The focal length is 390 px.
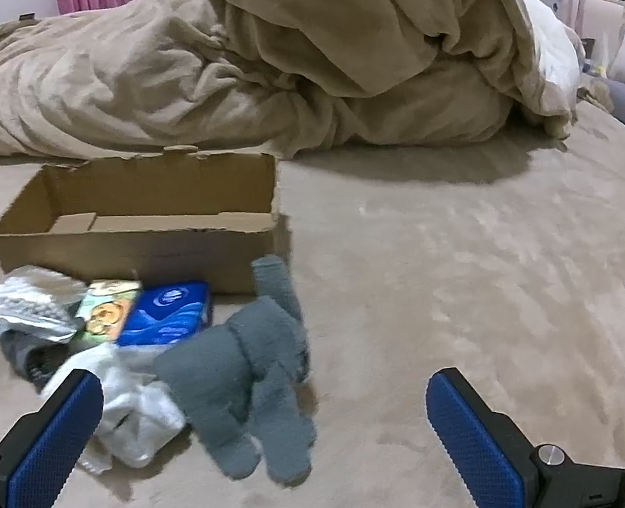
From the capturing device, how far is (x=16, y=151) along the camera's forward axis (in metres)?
0.506

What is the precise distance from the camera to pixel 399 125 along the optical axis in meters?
0.509

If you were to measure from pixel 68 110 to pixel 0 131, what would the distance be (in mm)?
172

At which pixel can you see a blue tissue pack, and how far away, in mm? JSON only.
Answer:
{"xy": [168, 315], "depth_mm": 259}

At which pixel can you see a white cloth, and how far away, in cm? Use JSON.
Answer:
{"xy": [135, 405], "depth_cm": 18.2}

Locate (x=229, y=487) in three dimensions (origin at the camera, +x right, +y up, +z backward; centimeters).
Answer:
(-4.5, -13.9, -20.0)

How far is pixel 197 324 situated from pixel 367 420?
0.130 m

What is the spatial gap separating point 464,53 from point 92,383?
23.18 inches

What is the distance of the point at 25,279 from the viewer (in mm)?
235

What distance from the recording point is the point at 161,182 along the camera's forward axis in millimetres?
366

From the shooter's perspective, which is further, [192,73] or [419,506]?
[192,73]

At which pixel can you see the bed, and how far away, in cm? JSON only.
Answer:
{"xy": [495, 285], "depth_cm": 32.5}

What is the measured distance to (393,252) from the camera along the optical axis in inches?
13.99

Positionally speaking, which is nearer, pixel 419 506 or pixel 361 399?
pixel 419 506

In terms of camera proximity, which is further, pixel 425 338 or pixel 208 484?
pixel 425 338

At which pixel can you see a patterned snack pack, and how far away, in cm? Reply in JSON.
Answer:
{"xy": [108, 312], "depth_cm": 26.0}

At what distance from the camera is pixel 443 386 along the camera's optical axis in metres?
0.103

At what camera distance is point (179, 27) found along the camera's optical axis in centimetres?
42.3

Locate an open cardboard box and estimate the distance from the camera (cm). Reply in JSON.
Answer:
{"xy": [144, 239], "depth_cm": 26.3}

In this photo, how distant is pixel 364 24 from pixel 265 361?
34.2 centimetres

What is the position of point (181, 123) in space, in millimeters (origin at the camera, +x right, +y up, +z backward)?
(-164, 167, -462)

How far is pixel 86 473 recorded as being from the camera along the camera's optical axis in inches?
7.65

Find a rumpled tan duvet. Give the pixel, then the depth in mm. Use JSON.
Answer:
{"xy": [270, 62], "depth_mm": 444}
